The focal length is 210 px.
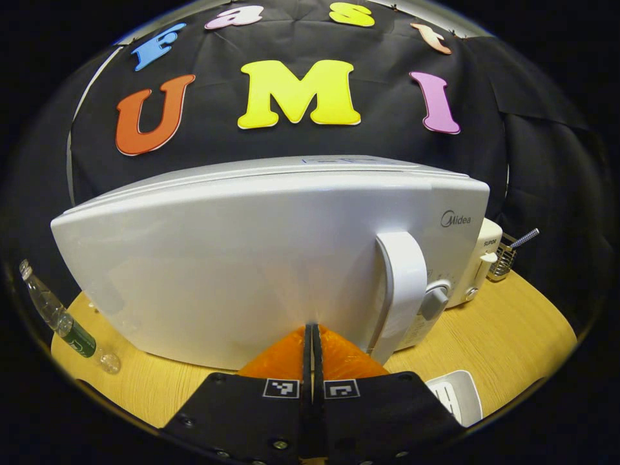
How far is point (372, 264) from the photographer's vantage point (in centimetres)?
11.4

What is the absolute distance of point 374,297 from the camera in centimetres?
12.6

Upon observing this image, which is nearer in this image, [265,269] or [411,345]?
[265,269]

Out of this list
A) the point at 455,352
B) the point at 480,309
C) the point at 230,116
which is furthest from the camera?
the point at 230,116

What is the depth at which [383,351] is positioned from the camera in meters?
0.116

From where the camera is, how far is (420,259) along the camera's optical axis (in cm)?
9.5

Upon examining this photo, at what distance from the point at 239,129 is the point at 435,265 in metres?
0.569

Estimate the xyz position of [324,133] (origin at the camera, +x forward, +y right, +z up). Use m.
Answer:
(0.518, 0.039, 0.316)

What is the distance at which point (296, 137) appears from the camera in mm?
514

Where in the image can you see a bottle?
(61,316)

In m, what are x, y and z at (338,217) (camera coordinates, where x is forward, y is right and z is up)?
(0.098, 0.014, 0.008)

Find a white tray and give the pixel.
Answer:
(458,393)

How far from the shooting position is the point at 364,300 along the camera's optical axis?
126mm

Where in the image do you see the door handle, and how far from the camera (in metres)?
(402, 283), 0.090 metres

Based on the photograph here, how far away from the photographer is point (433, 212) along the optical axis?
105 millimetres

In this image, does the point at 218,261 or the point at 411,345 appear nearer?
the point at 218,261

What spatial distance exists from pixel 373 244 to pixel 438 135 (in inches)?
26.70

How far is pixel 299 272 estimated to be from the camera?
4.33 inches

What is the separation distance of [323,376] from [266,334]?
7.3cm

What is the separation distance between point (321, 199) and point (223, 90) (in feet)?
1.985
